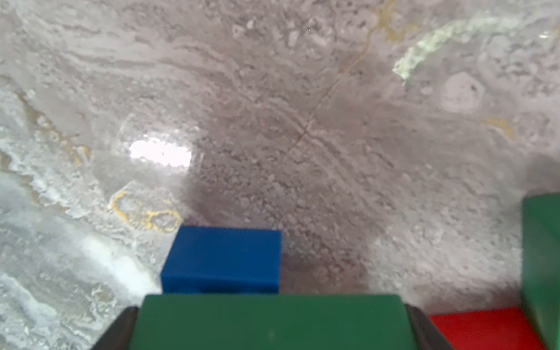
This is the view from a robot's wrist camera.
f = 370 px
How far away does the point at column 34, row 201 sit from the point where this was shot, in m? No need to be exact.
The point at column 34, row 201 is at a depth of 0.12 metres.
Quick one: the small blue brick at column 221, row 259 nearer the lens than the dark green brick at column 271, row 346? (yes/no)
No
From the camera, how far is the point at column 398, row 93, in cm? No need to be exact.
The camera is separated from the point at column 398, row 93 by 9 centimetres.
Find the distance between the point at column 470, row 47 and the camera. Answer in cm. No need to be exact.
Seen from the camera, the point at column 470, row 47 lies at a depth of 9 centimetres.
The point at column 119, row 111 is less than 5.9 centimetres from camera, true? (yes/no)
No
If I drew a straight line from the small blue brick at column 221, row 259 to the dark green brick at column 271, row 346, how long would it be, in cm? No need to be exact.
As the crow flies, the small blue brick at column 221, row 259 to the dark green brick at column 271, row 346 is 3 centimetres.
